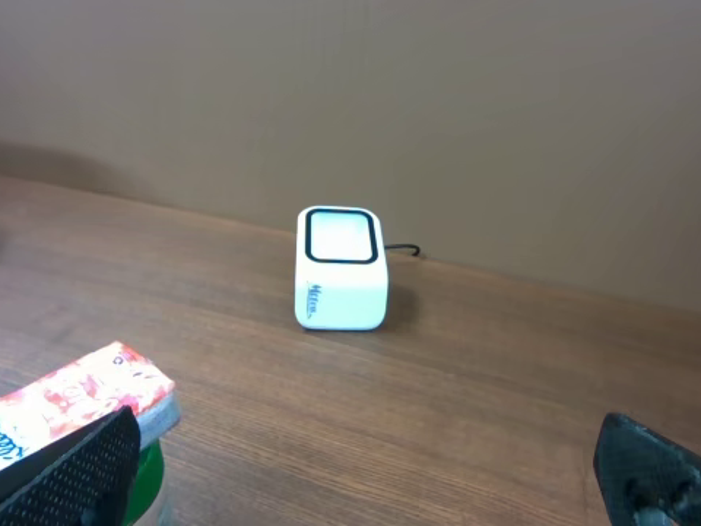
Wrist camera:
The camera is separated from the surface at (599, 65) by 19.2 inches.
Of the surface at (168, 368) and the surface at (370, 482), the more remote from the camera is the surface at (168, 368).
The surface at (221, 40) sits 24.1 inches from the camera.
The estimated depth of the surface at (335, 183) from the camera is 25.4 inches.
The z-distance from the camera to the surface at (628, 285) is 22.6 inches.
